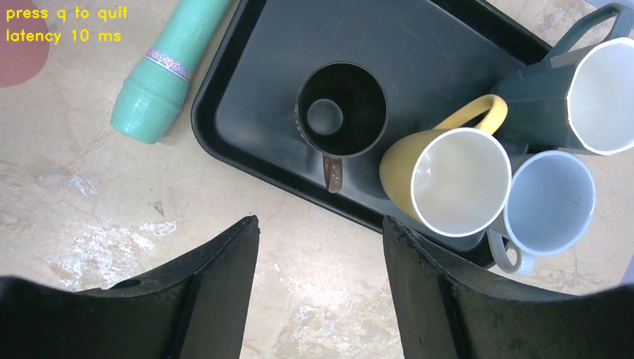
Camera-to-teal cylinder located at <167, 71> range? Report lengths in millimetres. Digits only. 250
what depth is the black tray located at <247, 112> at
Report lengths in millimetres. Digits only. 300
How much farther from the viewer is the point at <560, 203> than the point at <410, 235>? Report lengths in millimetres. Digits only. 171
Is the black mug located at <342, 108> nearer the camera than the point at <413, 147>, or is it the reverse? point at <413, 147>
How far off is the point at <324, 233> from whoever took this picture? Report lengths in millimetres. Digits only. 331
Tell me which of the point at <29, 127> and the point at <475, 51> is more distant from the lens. point at <475, 51>
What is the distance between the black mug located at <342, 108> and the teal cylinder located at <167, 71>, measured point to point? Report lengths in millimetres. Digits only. 150
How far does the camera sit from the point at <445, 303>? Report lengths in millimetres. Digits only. 74
